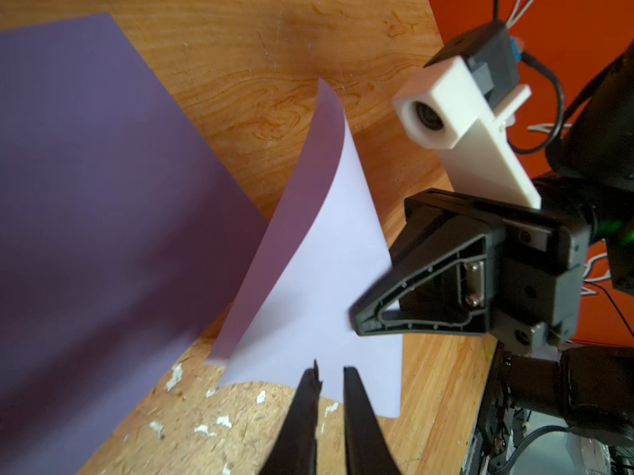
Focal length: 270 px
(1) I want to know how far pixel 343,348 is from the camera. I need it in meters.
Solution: Around 0.143 m
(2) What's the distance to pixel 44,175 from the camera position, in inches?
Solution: Around 4.5 in
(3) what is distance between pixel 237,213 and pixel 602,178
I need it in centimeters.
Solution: Around 22.0 cm
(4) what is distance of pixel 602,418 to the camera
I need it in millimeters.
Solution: Around 285 mm
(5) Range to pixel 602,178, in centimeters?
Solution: Around 15.0 cm
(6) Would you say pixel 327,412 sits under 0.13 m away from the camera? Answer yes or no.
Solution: No
